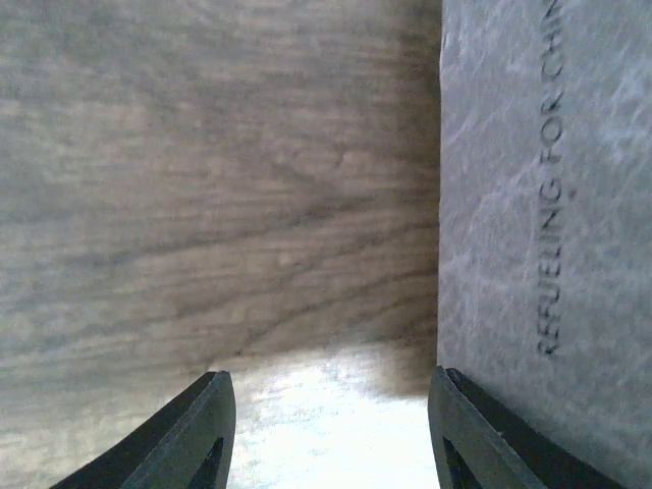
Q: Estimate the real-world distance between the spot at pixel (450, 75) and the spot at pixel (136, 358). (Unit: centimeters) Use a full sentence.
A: A straight line from the spot at pixel (450, 75) to the spot at pixel (136, 358) would be 11.1 cm long.
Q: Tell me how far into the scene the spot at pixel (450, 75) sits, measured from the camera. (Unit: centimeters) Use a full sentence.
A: Seen from the camera, the spot at pixel (450, 75) lies at a depth of 9.7 cm.
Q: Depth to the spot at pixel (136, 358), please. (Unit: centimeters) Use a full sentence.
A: Seen from the camera, the spot at pixel (136, 358) lies at a depth of 11.0 cm.
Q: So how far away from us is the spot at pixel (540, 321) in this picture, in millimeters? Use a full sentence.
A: The spot at pixel (540, 321) is at a depth of 70 mm.
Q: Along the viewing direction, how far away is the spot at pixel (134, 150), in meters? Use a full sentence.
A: The distance from the camera to the spot at pixel (134, 150) is 0.105 m.
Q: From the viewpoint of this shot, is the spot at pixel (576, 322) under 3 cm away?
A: no
